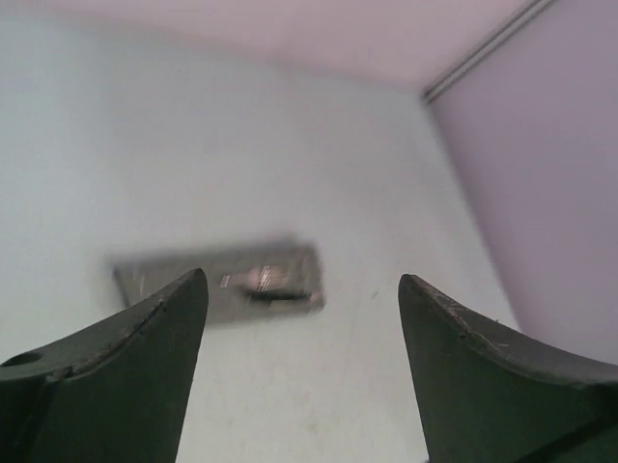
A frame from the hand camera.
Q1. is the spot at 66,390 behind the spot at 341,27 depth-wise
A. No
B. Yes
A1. A.

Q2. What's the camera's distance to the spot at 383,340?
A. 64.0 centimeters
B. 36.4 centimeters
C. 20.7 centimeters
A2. A.

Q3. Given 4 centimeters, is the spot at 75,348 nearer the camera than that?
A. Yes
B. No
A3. B.

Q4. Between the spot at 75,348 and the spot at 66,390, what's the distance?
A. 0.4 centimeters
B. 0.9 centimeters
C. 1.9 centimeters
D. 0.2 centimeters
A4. C.

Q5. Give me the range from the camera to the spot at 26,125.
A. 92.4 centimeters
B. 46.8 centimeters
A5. B.

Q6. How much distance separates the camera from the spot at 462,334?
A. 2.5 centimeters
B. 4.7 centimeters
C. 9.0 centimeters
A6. C.

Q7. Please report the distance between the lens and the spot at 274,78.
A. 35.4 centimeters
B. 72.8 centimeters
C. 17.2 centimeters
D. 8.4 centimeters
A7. B.

